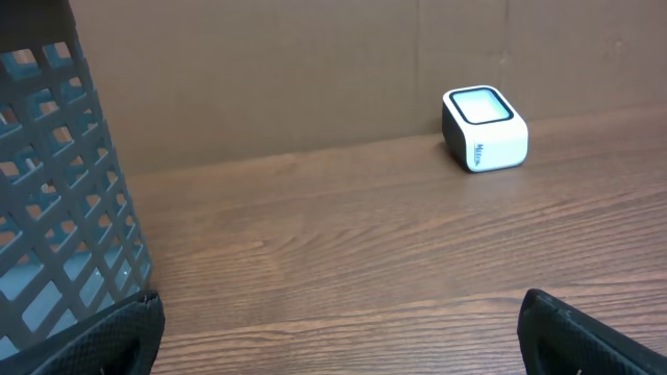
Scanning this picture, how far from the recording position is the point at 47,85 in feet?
0.661

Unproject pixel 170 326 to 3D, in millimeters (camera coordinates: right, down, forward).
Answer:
(-154, 128, 313)

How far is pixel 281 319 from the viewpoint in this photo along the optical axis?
30.5 centimetres

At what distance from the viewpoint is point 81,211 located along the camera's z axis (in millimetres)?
224

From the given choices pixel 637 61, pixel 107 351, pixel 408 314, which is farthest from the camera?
pixel 637 61

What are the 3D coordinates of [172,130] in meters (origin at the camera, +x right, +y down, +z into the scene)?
(-0.299, -0.107, 0.619)

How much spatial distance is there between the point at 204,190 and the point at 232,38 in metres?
0.252

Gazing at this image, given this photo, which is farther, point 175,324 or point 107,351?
point 175,324

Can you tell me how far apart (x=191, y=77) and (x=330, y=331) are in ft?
1.609

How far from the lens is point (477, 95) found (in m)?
0.516

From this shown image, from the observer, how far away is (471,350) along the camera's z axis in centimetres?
25.8

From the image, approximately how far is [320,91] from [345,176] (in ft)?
0.564

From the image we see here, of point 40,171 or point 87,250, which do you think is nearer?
point 40,171

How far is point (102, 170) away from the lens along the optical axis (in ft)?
0.836

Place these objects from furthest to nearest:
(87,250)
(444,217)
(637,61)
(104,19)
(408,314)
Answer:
1. (637,61)
2. (104,19)
3. (444,217)
4. (408,314)
5. (87,250)

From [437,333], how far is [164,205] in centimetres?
43.1

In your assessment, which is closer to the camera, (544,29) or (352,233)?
(352,233)

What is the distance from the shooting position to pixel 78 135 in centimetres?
22.9

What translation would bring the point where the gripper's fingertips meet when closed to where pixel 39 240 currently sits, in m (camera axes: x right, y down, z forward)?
(-0.163, -0.005, 0.090)

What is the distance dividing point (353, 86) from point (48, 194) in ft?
1.567

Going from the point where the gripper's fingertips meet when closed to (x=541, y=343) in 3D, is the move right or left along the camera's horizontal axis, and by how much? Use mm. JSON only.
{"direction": "right", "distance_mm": 48}

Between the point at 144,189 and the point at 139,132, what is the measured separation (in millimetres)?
120

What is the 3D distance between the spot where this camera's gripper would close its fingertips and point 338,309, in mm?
224

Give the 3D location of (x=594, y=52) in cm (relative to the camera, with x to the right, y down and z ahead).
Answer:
(44.6, -23.5, 57.6)

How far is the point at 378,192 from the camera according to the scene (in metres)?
0.474

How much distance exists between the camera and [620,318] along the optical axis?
0.870 ft

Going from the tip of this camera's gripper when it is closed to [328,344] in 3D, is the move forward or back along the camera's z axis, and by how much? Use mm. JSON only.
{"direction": "forward", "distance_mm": 182}
